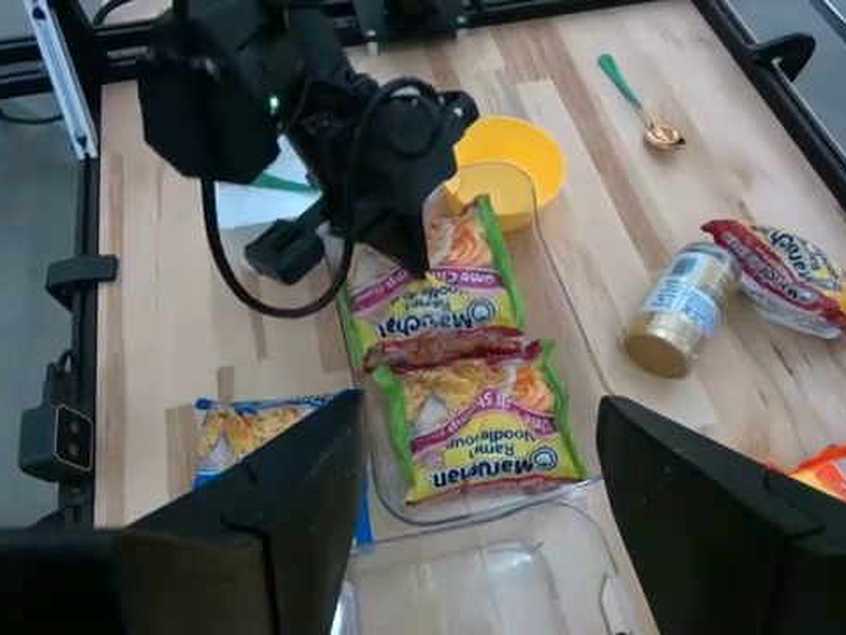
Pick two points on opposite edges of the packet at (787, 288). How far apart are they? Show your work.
True size ≈ 7.2 cm
Endpoints: (775, 322), (806, 241)
Size in the image = √((806 − 775)² + (322 − 241)²) = 87 px
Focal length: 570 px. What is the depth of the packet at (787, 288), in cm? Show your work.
Depth = focal length × true size / size in the image = 570 × 7.2 / 87 = 47.2 cm
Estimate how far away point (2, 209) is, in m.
1.588
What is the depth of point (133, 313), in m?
0.505
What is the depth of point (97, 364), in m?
0.481
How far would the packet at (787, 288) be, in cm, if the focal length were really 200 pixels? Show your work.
Depth = focal length × true size / size in the image = 200 × 7.2 / 87 = 16.6 cm
